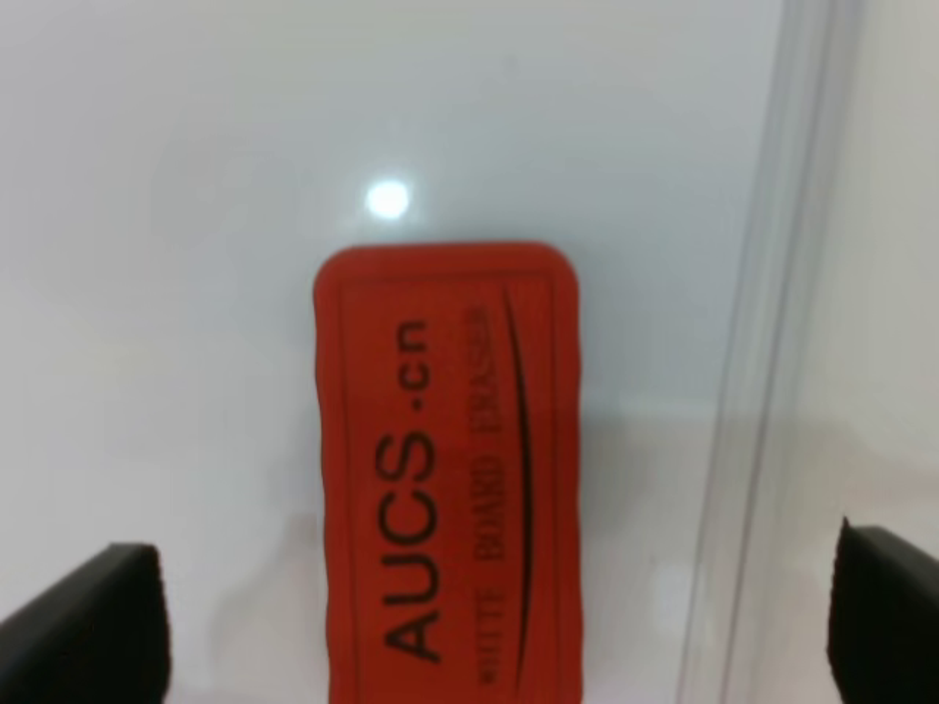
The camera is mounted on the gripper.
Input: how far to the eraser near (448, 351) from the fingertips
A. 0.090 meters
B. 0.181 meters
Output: A. 0.090 meters
